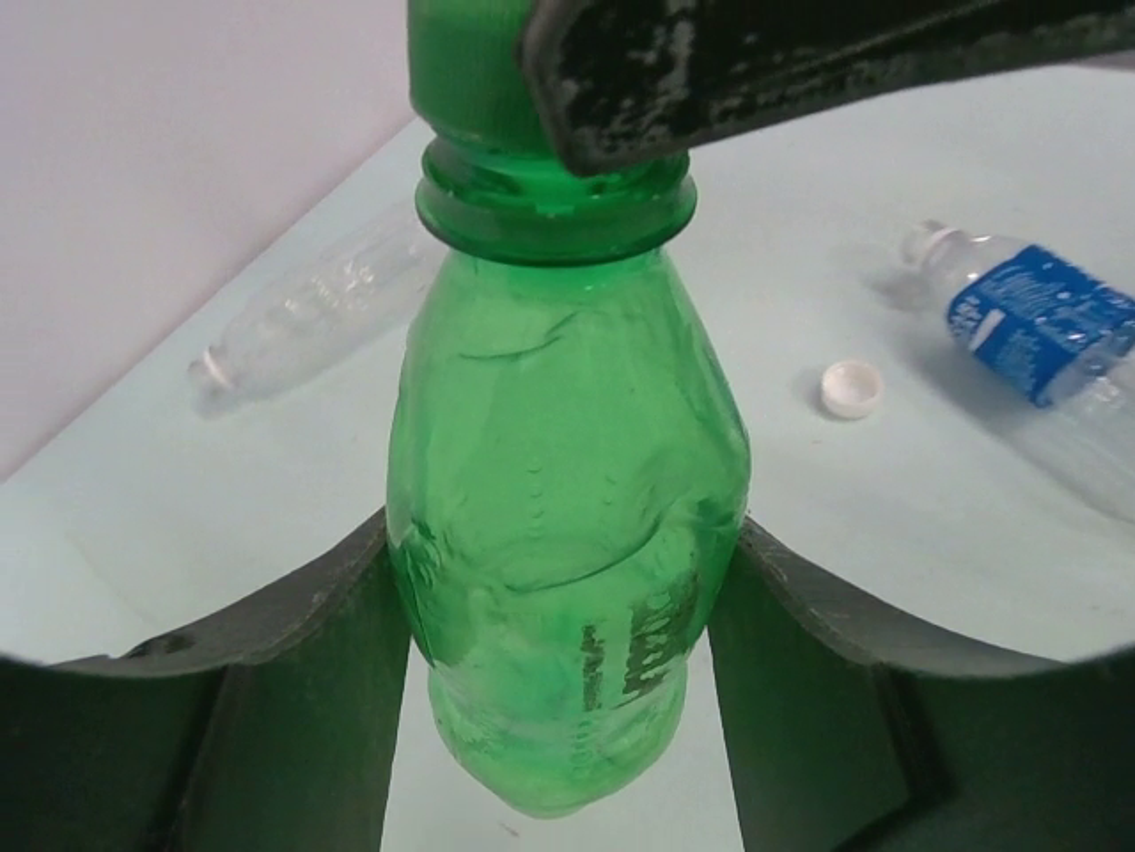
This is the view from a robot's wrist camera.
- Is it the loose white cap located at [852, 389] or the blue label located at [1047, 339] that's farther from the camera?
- the loose white cap
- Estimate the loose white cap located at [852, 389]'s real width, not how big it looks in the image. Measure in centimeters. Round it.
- 3 centimeters
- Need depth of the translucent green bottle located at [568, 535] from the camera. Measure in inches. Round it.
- 4 inches
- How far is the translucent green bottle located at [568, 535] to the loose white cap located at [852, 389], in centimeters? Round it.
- 33 centimeters
